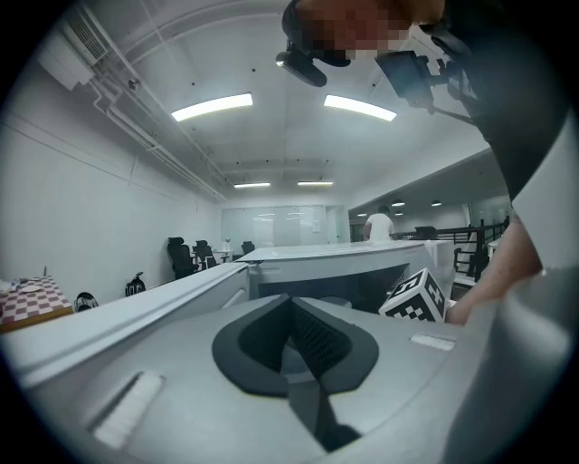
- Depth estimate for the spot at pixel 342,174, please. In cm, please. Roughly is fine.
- approximately 542 centimetres
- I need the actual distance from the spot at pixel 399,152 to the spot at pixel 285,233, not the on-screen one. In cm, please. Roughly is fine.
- approximately 476 centimetres
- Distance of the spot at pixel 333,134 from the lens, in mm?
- approximately 3281 millimetres
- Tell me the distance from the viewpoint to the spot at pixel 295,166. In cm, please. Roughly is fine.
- approximately 502 centimetres
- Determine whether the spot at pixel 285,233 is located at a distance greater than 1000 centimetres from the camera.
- nope
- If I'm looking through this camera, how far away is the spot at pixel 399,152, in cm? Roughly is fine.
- approximately 267 centimetres
